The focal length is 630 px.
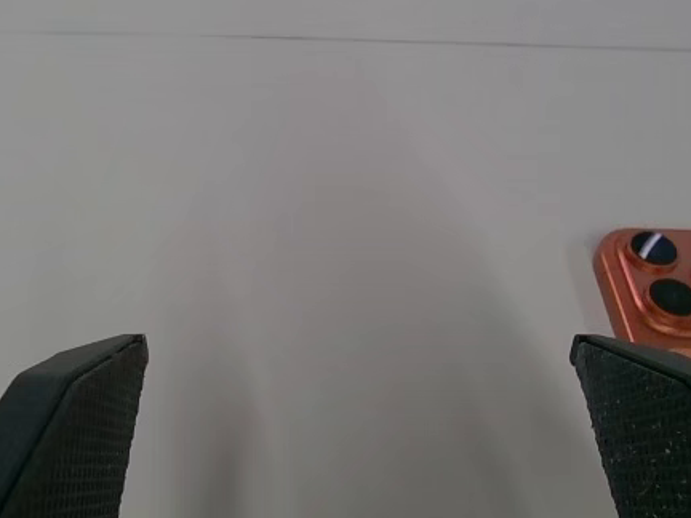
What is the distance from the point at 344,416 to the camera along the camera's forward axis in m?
0.155

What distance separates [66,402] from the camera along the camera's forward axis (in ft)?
0.221

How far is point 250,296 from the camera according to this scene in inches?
6.97

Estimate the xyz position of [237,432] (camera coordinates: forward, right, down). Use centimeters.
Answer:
(14.9, -2.6, 4.2)

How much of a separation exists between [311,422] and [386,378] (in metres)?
0.024

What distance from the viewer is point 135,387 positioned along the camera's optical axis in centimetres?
9.5

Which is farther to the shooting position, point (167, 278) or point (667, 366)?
point (167, 278)

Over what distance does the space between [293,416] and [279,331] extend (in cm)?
2.6

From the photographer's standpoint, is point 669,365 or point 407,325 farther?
point 407,325

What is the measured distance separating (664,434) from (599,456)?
78mm

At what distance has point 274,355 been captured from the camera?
16.5cm

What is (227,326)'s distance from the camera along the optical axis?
16.9 centimetres

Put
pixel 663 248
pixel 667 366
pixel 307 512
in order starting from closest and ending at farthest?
1. pixel 667 366
2. pixel 307 512
3. pixel 663 248

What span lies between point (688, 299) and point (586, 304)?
0.026 m

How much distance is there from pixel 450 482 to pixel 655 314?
0.080 metres

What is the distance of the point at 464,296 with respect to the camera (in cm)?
18.6

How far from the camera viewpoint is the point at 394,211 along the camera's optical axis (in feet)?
0.675

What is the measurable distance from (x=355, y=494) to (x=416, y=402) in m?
0.029

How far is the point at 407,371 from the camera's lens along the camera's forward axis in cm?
16.5

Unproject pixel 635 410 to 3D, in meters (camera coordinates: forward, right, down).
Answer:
(0.085, 0.039, 0.020)

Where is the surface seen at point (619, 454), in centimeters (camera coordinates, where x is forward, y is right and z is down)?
(8.9, 3.8, 2.8)

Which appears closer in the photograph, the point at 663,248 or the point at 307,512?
the point at 307,512

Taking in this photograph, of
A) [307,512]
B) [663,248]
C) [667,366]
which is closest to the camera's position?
[667,366]
